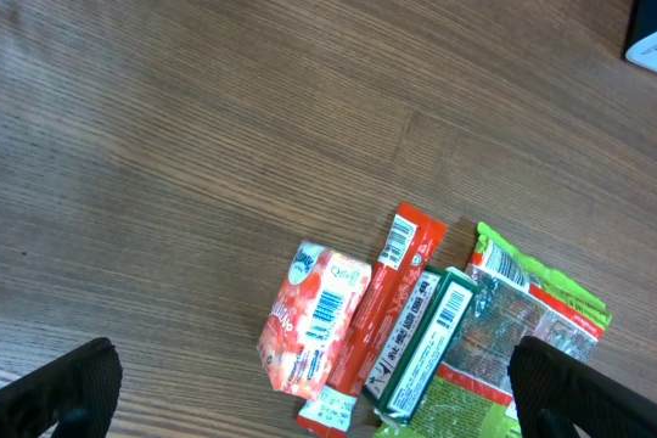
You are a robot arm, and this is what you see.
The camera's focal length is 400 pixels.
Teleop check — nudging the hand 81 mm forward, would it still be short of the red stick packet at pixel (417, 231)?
yep
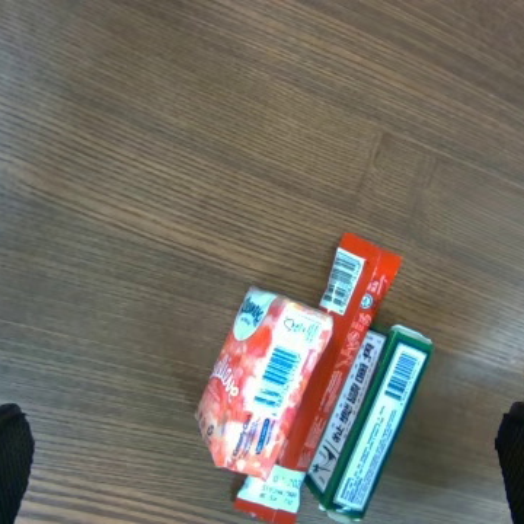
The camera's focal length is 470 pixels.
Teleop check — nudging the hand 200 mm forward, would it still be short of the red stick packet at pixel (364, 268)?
nope
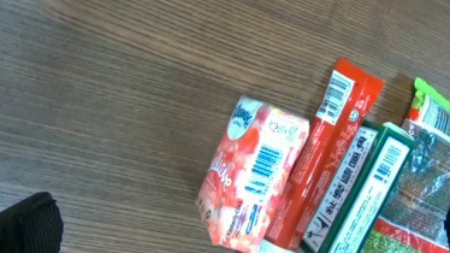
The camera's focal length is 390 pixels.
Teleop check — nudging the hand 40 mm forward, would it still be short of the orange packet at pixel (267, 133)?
yep
